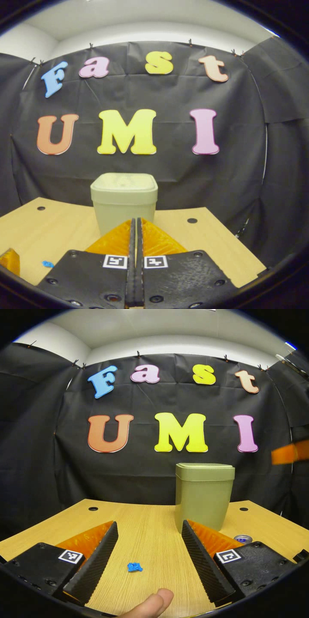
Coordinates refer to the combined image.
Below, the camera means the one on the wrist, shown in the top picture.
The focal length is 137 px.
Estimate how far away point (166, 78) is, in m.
0.72
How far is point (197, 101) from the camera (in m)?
0.69
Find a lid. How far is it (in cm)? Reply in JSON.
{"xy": [124, 182], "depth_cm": 42.1}
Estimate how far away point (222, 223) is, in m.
0.73
